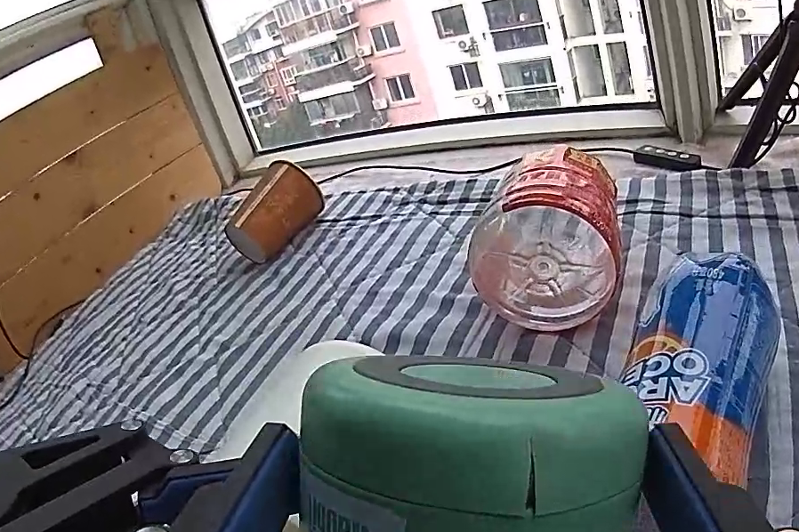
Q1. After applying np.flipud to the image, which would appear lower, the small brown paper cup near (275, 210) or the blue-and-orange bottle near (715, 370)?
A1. The small brown paper cup

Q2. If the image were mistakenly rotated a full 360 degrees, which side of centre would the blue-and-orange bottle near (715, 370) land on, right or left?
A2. Right

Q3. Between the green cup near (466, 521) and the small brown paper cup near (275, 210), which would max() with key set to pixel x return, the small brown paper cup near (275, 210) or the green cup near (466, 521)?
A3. The green cup

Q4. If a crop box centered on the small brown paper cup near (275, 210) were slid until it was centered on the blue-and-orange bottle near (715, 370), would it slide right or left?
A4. Right

